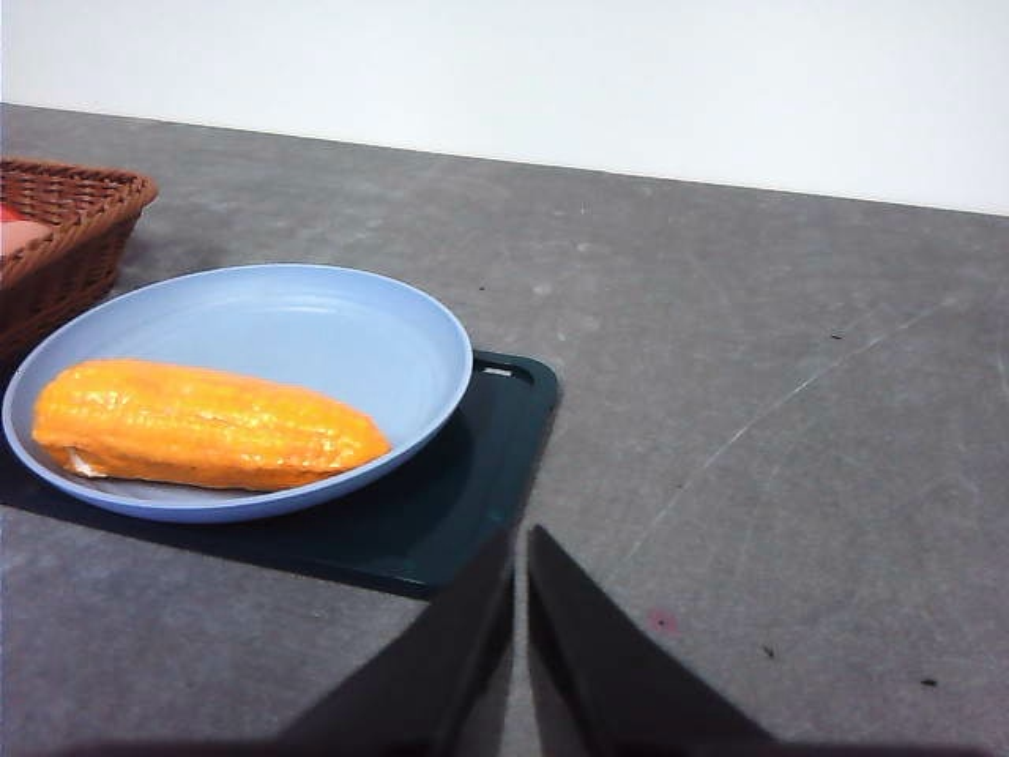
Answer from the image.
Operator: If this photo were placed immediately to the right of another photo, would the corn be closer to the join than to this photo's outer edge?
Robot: Yes.
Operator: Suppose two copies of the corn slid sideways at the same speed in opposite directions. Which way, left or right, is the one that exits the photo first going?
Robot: Left.
